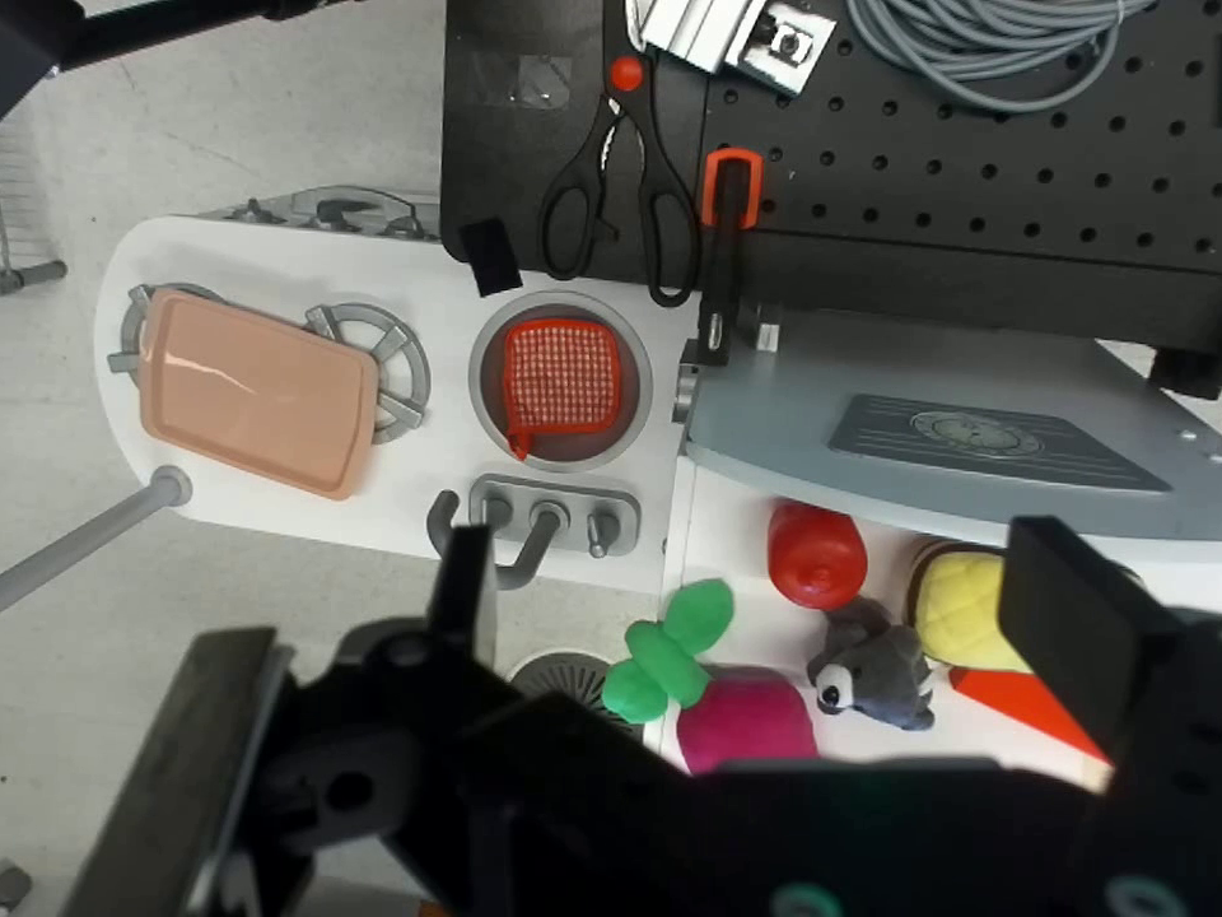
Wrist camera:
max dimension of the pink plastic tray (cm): 22.6
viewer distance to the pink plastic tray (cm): 85.6
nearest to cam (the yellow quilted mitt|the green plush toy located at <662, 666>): yellow quilted mitt
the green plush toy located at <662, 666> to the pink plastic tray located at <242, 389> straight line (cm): 57.4
